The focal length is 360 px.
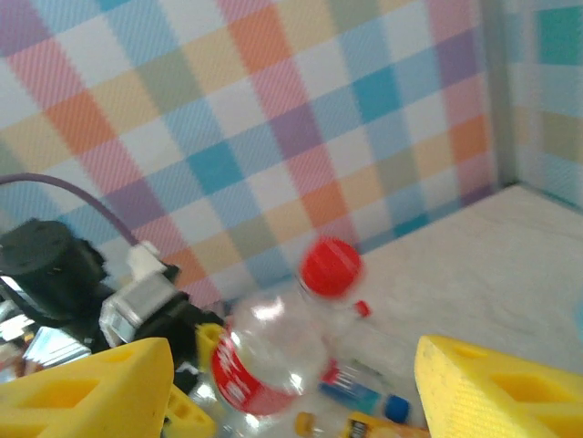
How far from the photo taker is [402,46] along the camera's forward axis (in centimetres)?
66.7

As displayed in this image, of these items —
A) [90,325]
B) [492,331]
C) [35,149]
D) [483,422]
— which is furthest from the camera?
[35,149]

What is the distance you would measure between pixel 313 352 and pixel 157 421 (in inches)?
5.13

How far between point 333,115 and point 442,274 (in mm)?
362

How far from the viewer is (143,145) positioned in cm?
65.9

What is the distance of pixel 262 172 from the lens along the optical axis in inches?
28.51

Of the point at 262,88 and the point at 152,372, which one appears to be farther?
the point at 262,88

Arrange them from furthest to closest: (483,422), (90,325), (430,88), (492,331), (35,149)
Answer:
(430,88) > (35,149) > (492,331) > (90,325) > (483,422)

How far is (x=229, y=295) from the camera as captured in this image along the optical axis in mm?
844

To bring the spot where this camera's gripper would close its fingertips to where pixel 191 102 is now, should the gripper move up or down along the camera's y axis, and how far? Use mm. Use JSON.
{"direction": "up", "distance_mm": 247}

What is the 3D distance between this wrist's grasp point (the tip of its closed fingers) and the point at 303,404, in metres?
0.515

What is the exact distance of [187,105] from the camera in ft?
2.108

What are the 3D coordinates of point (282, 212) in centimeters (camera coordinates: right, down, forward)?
(-0.9, -1.7, 77.3)

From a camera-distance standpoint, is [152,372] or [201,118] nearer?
[152,372]

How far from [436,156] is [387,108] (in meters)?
0.168

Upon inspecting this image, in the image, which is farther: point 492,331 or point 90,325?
point 492,331

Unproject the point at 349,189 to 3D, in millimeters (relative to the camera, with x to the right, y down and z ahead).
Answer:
(135, -67, 779)

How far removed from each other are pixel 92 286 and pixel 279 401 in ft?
0.657

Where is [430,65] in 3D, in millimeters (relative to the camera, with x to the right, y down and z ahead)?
(279, -301, 692)

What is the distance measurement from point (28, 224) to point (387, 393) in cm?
48.1

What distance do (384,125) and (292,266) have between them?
0.372 metres

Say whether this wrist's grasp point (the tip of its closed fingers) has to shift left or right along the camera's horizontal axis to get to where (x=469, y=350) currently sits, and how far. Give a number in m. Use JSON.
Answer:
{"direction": "right", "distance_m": 0.040}

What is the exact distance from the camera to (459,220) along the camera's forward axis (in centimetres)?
75.3

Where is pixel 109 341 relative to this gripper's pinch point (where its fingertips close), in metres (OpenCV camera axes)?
(-0.142, 0.061, 0.188)

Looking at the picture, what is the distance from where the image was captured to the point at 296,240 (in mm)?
810

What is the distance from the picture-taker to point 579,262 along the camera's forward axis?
56.3 centimetres

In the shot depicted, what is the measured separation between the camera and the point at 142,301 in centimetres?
25.3
